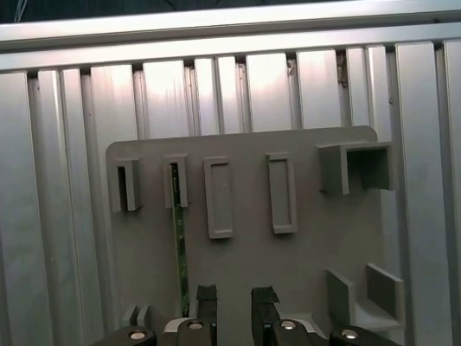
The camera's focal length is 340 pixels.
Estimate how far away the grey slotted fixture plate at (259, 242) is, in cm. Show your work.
True span ≈ 20.4 cm
Opposite edges: (116, 261), (382, 243)
Span in the image = sqrt((382 - 116)^2 + (261 - 243)^2) = 267 px
Distance from the camera = focal length * true span / span in the image = 340 * 20.4 / 267 = 26.0 cm
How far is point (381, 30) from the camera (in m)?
0.267
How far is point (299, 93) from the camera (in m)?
0.266
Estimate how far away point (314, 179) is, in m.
0.260
